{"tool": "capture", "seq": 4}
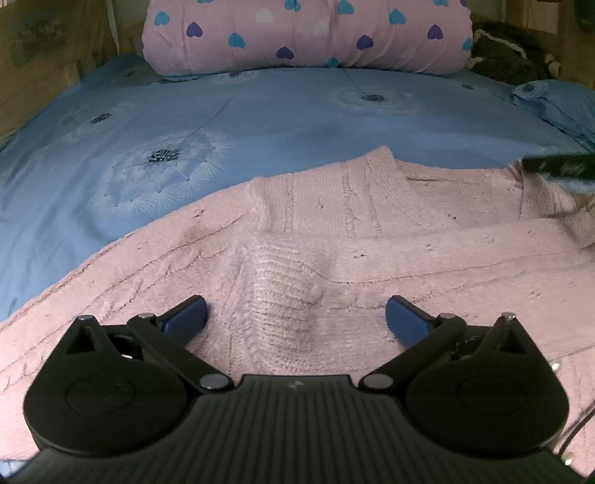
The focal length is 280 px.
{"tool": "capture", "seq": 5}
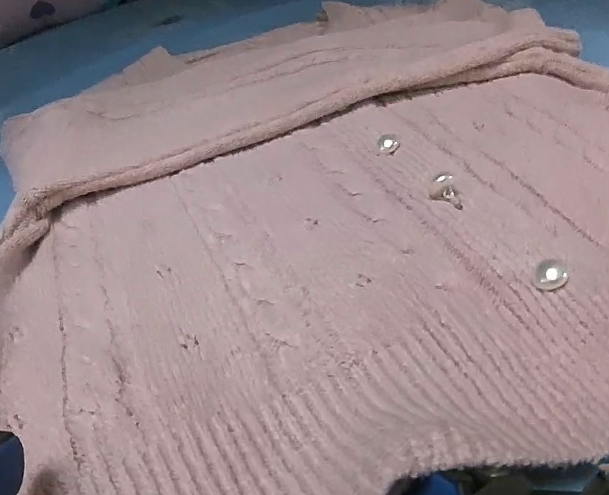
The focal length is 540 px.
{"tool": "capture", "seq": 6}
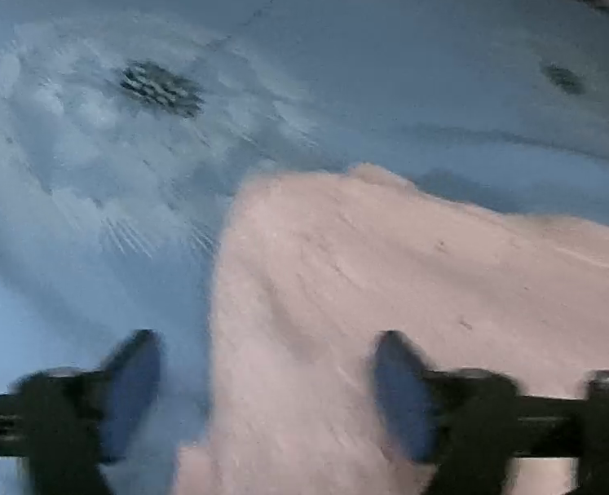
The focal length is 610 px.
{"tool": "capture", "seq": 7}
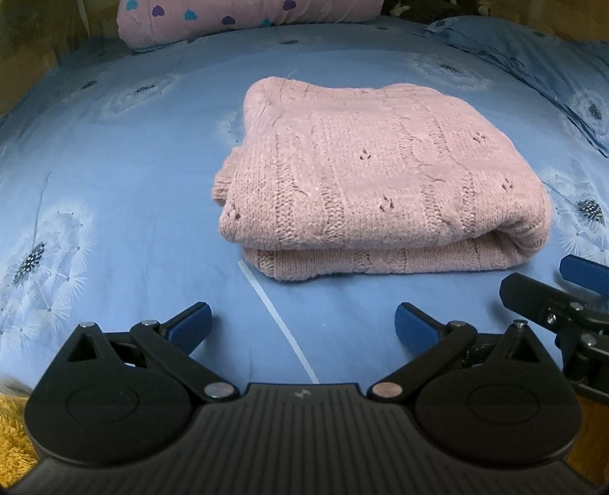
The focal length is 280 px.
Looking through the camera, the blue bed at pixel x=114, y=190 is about 24.0 centimeters away.
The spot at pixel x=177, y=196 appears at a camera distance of 22.4 centimeters.
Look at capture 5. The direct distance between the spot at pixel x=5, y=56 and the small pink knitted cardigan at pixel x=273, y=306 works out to 79.9 centimeters.
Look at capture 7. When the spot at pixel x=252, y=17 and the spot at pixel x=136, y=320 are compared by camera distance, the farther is the spot at pixel x=252, y=17.
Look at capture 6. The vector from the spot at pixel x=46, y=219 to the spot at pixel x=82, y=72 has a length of 10.0 centimeters.
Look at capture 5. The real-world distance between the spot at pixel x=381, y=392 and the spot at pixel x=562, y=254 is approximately 9.1 centimeters.
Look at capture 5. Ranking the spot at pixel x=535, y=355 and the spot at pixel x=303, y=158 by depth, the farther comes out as the spot at pixel x=303, y=158.
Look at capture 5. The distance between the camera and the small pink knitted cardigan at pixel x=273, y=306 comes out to 18.8 centimeters.
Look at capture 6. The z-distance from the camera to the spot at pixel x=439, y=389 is 10.6 centimeters.
